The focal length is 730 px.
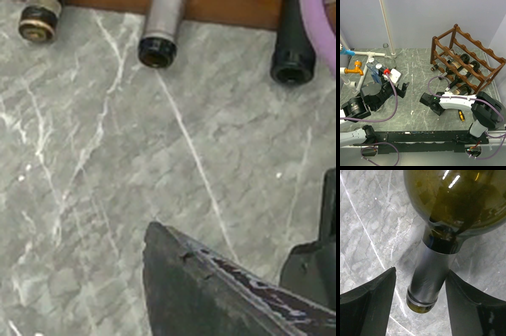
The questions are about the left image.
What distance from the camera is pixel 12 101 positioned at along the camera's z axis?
572 mm

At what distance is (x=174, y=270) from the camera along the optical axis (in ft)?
0.441

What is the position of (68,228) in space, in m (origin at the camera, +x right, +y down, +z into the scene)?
(-0.070, 0.042, 0.517)

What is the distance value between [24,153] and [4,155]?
1.6 cm

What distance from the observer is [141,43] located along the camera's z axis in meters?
0.562

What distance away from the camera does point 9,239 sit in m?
0.509

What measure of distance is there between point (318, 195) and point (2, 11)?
0.293 m

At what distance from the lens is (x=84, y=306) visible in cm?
48.9

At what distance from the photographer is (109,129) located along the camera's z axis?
1.843 feet

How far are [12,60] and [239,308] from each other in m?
0.516

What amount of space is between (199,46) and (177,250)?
1.599ft

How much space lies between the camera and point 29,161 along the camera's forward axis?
1.781ft

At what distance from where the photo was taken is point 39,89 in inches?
22.75

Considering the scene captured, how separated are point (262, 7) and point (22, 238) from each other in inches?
9.95

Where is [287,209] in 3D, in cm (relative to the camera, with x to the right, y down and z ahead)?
(7.6, 2.8, 53.5)

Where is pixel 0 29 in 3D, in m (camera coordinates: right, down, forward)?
(-0.140, -0.118, 0.609)

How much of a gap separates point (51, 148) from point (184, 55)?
0.132 m

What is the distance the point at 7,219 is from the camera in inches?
20.37
